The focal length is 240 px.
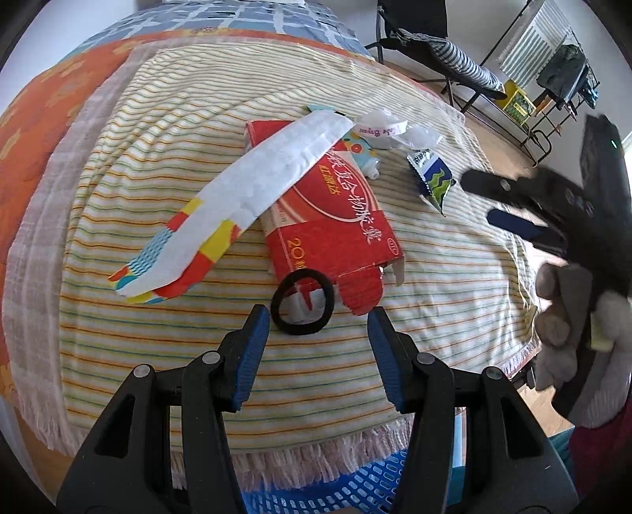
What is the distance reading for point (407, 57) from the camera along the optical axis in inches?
51.36

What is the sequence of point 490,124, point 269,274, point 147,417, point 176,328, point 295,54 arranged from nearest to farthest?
1. point 147,417
2. point 176,328
3. point 269,274
4. point 295,54
5. point 490,124

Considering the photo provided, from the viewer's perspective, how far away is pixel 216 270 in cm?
13.4

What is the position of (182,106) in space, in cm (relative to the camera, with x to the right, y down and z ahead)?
(-12.5, -13.4, 17.3)

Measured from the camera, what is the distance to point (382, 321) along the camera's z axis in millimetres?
100

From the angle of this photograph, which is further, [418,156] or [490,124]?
[490,124]

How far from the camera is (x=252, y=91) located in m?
0.210

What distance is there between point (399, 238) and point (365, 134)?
0.097 meters

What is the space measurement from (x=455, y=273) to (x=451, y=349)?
7.0cm

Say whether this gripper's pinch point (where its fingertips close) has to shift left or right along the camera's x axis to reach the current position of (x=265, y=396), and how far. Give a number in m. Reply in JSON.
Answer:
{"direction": "left", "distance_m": 0.028}

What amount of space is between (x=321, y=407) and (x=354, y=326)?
5.6 centimetres

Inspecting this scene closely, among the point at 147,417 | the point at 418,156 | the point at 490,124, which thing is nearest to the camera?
the point at 147,417

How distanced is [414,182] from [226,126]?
0.189 metres

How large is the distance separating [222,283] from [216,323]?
0.93 inches

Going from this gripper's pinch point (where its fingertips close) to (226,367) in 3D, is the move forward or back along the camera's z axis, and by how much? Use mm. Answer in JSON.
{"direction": "back", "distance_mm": 59}

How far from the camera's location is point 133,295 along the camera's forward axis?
82mm

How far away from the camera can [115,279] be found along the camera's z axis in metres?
0.087

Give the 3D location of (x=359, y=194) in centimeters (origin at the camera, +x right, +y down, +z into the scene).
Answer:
(2.9, -3.8, 16.4)

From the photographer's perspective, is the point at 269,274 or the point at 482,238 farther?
the point at 482,238

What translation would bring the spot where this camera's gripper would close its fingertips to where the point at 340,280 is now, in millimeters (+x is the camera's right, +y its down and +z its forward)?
(14, -18, 4)

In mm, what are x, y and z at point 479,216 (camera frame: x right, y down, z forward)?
(211, -42, 263)

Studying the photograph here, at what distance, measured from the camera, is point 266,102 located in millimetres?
205

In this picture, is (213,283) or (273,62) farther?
(273,62)

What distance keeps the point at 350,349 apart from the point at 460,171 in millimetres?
294

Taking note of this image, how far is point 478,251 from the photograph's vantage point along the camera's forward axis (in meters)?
0.227

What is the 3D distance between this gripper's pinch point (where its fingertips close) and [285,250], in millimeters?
38

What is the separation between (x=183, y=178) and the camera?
0.149 metres
